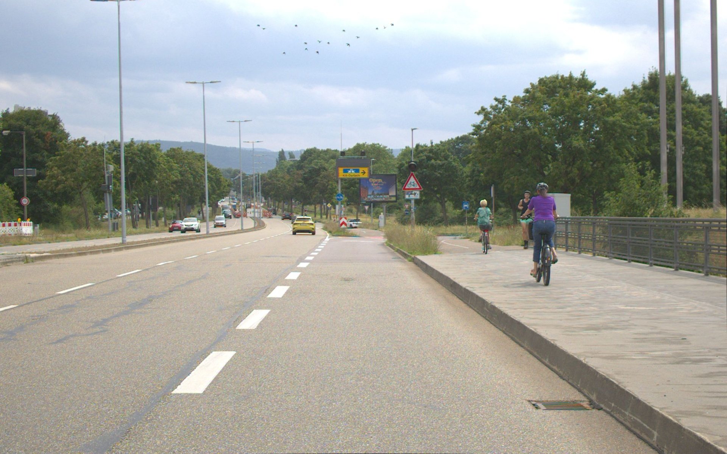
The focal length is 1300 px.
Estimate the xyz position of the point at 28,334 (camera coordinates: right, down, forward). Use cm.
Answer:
(-394, 132, 1541)

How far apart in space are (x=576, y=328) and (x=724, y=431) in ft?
21.1

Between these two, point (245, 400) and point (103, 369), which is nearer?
point (245, 400)

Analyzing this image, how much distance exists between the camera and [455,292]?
23683mm

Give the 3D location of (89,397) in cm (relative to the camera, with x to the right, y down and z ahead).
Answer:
(-220, 141, 1048)

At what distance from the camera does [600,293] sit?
19.9 meters

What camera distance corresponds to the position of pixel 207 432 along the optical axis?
898 centimetres

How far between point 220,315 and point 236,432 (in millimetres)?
9488

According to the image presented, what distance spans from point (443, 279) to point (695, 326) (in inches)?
534

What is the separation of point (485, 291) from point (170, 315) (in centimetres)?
541

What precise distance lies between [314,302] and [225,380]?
9.35 m

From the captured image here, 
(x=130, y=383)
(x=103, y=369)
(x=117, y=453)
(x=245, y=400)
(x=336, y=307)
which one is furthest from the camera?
(x=336, y=307)

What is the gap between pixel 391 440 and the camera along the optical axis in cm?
872

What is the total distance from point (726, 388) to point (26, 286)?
16050 millimetres

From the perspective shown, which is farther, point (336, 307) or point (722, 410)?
point (336, 307)

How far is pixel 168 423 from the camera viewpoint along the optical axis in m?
9.37

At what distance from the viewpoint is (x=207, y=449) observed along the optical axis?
8.43 meters

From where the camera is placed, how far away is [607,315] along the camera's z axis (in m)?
15.9

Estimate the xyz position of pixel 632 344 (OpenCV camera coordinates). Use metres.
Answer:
(2.66, 1.19, 12.75)

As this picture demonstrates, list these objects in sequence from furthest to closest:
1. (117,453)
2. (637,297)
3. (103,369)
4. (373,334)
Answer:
(637,297), (373,334), (103,369), (117,453)

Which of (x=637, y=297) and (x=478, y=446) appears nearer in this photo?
(x=478, y=446)

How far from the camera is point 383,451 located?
27.5 ft

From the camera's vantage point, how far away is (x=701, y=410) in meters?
8.72
